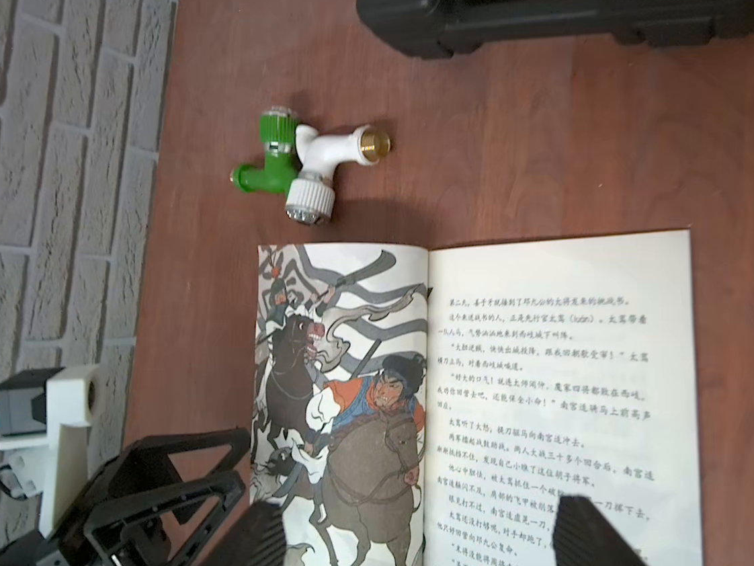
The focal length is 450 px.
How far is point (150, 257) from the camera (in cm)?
62.3
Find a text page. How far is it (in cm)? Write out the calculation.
Pixel: (562, 322)
Edges: (426, 462), (697, 452)
Size in the image = √((697 − 426)² + (462 − 452)²) = 271 px
Physical size ≈ 16.3 cm
Distance from the camera = focal length × physical size ÷ size in the image = 450 × 16.3 ÷ 271 = 27.1 cm
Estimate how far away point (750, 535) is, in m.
0.204
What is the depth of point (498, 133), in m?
0.303
